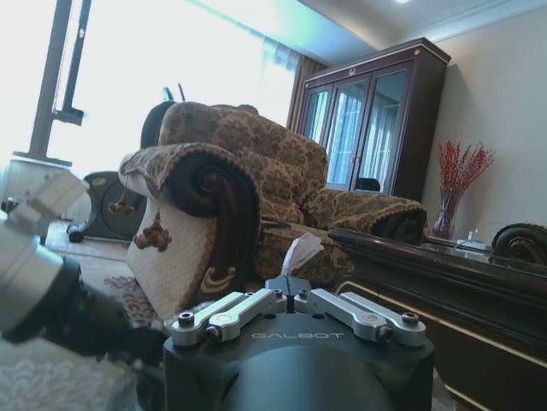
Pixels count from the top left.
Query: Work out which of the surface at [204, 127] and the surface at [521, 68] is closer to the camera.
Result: surface at [204, 127]
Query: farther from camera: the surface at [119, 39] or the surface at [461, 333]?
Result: surface at [119, 39]
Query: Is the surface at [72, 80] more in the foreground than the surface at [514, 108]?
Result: No.
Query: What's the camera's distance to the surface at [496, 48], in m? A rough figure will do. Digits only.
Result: 2.6
